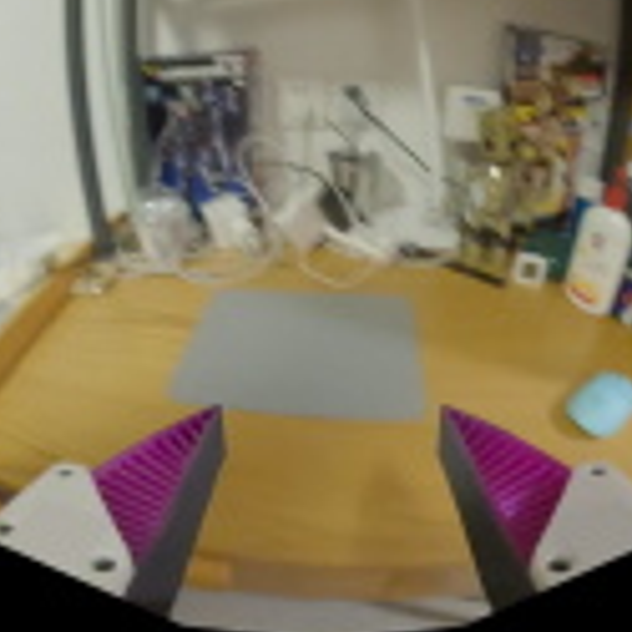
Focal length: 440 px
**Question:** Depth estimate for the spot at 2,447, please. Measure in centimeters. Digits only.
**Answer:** 36.2

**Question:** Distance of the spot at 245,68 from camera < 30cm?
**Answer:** No.

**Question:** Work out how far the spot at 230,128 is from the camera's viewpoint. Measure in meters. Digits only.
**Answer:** 0.652

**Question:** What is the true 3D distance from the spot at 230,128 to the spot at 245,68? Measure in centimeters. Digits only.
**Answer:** 10.2

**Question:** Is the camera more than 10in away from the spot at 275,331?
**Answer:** Yes.

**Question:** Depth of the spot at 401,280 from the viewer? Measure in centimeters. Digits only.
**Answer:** 61.9

